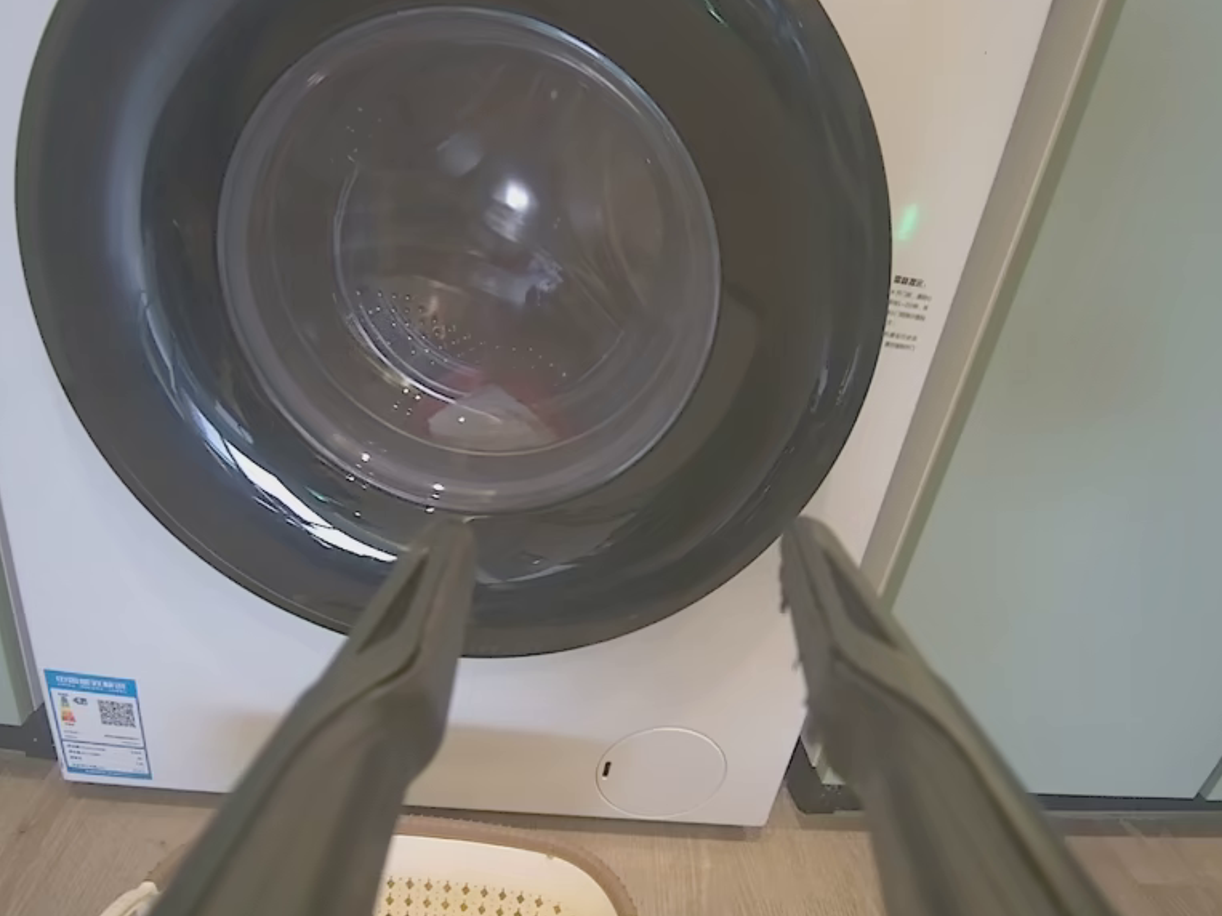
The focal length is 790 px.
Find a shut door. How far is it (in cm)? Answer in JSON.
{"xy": [108, 298], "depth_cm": 44.6}
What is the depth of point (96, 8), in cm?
37.9
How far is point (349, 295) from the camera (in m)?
0.50
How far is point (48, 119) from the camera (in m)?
0.40
